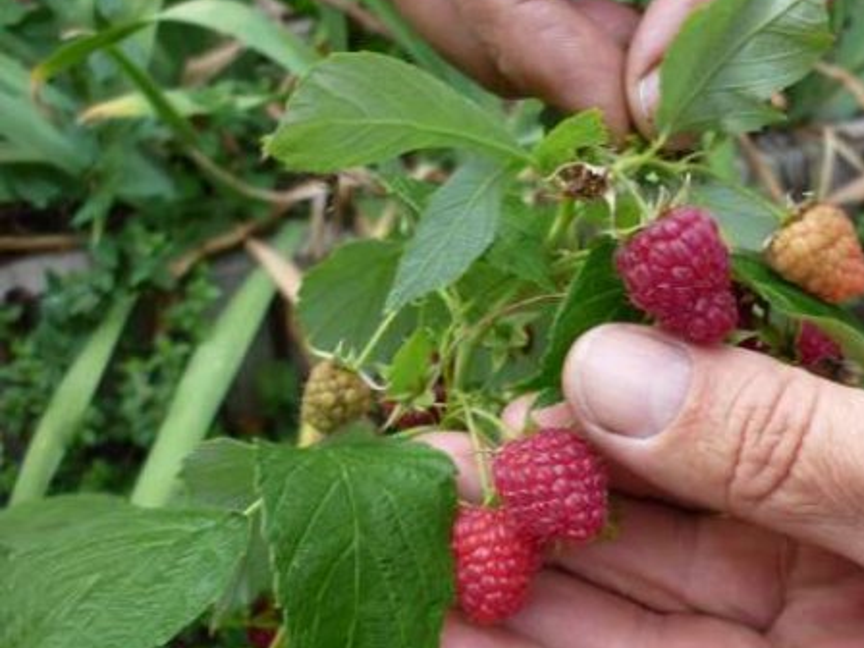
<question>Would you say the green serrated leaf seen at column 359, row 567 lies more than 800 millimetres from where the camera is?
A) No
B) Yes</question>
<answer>A)</answer>
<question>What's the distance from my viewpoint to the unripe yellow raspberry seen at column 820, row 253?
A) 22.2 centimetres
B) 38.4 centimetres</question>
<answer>B)</answer>
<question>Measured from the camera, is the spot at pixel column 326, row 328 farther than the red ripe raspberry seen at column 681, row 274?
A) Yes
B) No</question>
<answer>A)</answer>
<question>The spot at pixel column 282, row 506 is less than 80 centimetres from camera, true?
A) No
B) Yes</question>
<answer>B)</answer>
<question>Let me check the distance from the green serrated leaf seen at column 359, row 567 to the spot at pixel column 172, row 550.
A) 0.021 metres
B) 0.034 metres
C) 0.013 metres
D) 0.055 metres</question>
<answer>B)</answer>
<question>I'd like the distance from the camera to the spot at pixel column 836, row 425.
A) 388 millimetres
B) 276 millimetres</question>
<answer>A)</answer>
